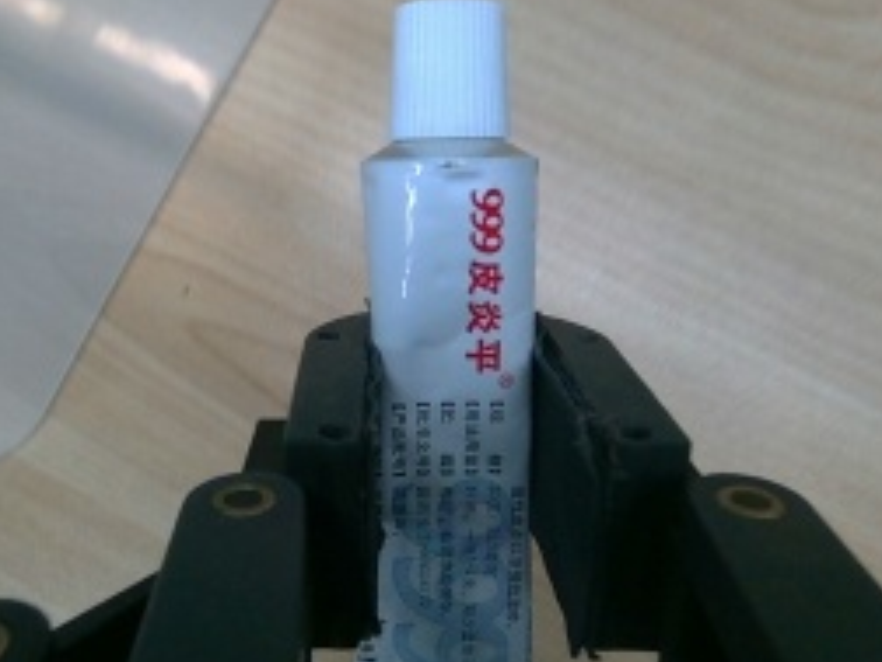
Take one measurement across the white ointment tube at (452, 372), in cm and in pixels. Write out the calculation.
Actual size ≈ 1.9 cm
Edge pixels: (375, 372), (529, 373)
Apparent size = √((529 - 375)² + (373 - 372)²) = 154 px
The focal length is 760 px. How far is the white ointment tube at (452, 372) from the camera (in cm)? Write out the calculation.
Distance from the camera = focal length × actual size / apparent size = 760 × 1.9 / 154 = 9.4 cm
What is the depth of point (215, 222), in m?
0.176
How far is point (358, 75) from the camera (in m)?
0.175
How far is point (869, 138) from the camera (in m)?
0.166
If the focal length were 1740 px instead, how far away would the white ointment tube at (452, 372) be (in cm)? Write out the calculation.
Distance from the camera = focal length × actual size / apparent size = 1740 × 1.9 / 154 = 21.5 cm
